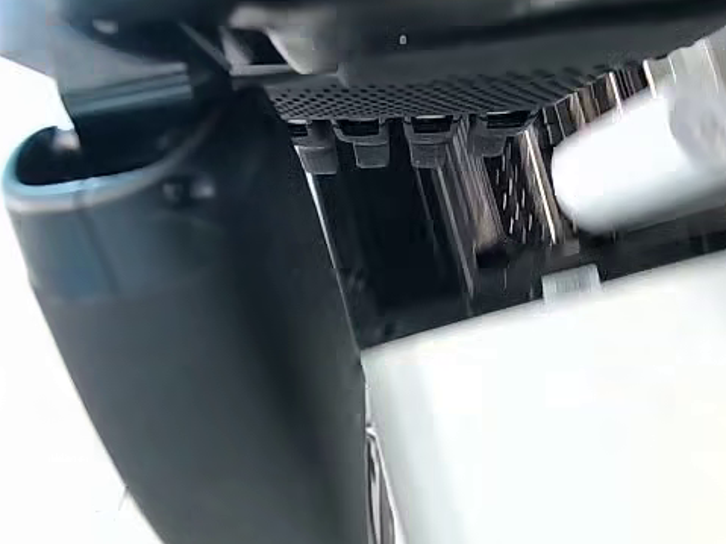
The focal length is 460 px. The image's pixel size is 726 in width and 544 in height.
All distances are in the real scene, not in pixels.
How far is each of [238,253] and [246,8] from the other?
0.077ft

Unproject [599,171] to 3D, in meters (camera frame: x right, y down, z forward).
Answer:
(0.184, -0.077, 0.342)

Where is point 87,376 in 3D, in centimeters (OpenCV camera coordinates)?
(-2.8, 1.1, 4.9)

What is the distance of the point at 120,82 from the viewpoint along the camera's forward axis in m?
0.045

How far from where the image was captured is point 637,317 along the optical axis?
0.389 m

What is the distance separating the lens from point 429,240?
1.207ft

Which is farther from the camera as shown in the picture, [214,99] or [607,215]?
[607,215]

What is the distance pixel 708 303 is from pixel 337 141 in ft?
1.402

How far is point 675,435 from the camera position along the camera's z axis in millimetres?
378

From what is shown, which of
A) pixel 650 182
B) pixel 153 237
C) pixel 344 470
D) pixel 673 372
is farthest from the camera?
pixel 673 372

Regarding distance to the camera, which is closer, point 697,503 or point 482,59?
point 482,59

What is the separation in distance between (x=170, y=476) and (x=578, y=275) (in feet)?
1.294

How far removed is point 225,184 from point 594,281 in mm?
407

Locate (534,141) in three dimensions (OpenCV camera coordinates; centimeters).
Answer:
(15.9, -12.0, 40.9)

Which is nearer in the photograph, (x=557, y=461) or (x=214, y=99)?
(x=214, y=99)

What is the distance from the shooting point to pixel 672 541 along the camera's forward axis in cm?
36.3

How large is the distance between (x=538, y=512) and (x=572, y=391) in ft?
0.309

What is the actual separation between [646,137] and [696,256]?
0.181 m

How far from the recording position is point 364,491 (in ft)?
0.245

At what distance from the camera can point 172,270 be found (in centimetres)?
4.5

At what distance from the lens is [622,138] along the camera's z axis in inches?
12.55

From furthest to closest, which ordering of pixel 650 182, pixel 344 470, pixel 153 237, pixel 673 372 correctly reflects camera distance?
pixel 673 372 → pixel 650 182 → pixel 344 470 → pixel 153 237

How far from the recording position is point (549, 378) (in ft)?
1.197
